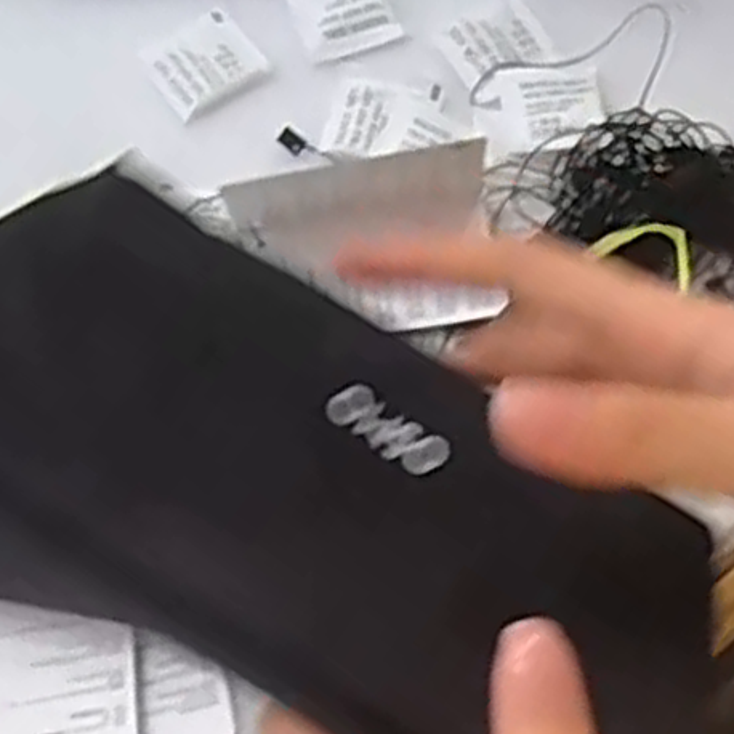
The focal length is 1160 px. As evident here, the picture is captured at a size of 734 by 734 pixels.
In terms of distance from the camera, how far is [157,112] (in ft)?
1.466

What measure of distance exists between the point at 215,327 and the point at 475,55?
0.799 ft

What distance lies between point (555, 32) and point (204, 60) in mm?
139

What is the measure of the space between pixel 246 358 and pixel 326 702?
7.2 cm

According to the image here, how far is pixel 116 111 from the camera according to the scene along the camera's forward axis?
44.7 centimetres

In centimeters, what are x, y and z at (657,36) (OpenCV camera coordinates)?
(10.8, -12.2, 41.8)

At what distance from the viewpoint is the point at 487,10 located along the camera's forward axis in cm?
45.2

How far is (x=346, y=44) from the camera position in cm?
45.1

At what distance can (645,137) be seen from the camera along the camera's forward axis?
41.2 cm

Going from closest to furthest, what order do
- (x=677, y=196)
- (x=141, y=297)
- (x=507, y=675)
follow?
(x=507, y=675), (x=141, y=297), (x=677, y=196)

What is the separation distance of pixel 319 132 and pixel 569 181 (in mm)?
98

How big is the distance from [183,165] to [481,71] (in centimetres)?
12.0

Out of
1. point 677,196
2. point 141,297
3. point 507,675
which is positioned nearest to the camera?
point 507,675

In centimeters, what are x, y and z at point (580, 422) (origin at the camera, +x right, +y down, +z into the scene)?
(4.1, 1.1, 22.2)

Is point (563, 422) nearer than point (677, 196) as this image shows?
Yes

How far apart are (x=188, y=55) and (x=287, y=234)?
0.307 ft

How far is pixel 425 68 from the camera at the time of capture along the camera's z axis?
1.463ft

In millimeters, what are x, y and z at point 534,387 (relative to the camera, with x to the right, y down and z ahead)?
(32, 4, 221)

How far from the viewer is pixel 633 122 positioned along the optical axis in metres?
0.422

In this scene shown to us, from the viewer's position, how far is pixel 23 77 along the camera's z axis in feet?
1.492

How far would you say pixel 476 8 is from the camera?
453 millimetres

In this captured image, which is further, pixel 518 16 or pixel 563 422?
pixel 518 16

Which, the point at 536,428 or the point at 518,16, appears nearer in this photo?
the point at 536,428
